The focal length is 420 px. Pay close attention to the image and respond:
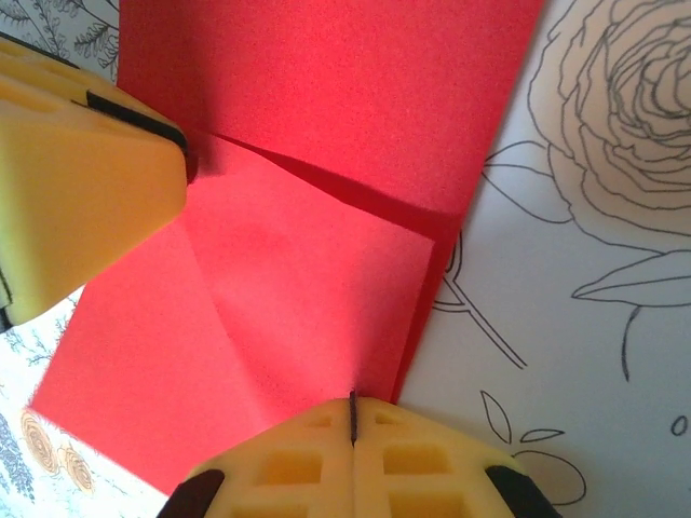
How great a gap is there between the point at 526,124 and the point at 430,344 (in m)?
0.042

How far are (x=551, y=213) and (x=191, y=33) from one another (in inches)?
3.25

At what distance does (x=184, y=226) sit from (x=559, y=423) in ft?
0.304

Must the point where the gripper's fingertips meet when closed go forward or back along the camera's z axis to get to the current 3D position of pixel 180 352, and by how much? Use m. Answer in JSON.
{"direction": "forward", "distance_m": 0.028}

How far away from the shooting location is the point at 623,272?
0.198 ft

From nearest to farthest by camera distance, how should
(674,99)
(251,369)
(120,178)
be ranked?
1. (674,99)
2. (120,178)
3. (251,369)

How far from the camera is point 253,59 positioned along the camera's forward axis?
0.085 m

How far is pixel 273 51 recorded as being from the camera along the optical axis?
82mm

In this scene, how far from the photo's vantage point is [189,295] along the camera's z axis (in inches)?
4.46

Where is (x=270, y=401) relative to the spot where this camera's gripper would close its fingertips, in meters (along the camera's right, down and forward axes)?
(-0.021, 0.000, 0.012)

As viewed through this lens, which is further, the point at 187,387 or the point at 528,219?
the point at 187,387

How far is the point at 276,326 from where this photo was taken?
0.315 feet

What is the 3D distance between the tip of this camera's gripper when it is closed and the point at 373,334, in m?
0.023

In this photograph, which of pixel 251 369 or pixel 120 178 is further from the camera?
pixel 251 369

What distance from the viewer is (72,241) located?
2.76 inches

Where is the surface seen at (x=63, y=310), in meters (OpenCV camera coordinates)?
(-0.112, 0.020, 0.163)

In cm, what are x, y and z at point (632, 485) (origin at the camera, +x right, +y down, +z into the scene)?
(4.6, 3.7, 6.7)

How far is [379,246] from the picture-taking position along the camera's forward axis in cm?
7.8

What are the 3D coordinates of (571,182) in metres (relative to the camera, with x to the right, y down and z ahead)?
(0.033, -0.011, 0.061)

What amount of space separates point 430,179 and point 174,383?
0.100 metres

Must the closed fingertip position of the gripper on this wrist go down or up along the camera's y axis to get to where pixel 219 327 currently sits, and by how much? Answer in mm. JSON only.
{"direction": "up", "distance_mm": 17}

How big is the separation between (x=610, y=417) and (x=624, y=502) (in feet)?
0.051

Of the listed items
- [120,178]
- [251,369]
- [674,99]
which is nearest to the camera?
[674,99]

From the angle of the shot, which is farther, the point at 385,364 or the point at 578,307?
the point at 385,364

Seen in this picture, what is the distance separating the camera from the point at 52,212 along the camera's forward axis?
65mm

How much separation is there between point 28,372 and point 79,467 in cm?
5.2

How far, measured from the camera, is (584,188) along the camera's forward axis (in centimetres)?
6.0
